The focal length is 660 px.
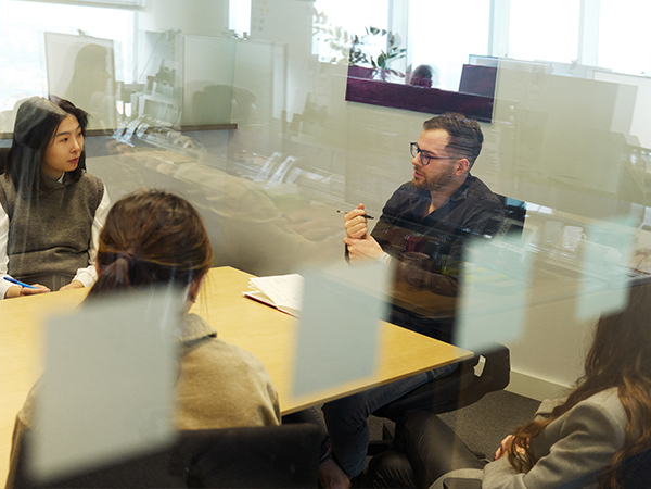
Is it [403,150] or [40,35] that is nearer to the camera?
[40,35]

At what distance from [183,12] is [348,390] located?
1050mm

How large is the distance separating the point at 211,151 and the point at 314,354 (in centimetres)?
62

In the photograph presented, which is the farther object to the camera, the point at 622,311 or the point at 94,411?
the point at 622,311

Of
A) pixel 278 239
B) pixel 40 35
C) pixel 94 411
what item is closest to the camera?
pixel 94 411

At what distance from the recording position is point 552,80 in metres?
1.80

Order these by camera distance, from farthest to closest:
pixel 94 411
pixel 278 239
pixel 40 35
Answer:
pixel 278 239, pixel 40 35, pixel 94 411

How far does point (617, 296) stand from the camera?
5.63 feet

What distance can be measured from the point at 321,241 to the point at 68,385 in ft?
3.22

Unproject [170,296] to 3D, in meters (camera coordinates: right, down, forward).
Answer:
(-0.26, 0.09, 1.12)

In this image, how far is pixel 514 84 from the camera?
73.0 inches

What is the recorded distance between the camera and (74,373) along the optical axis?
3.76 feet

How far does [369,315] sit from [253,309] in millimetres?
465

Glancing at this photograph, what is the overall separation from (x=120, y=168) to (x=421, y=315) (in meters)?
0.97

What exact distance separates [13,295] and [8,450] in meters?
0.49

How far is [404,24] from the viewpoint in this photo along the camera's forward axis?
6.47ft

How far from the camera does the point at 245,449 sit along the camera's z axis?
109 centimetres

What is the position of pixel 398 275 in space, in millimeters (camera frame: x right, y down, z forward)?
(226, 95, 2037)

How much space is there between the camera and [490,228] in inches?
76.8

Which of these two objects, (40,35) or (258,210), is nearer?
(40,35)

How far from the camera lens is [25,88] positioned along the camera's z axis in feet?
5.15

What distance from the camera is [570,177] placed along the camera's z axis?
1.79 metres

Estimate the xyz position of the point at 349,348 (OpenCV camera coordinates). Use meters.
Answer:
(0.07, 0.28, 1.78)
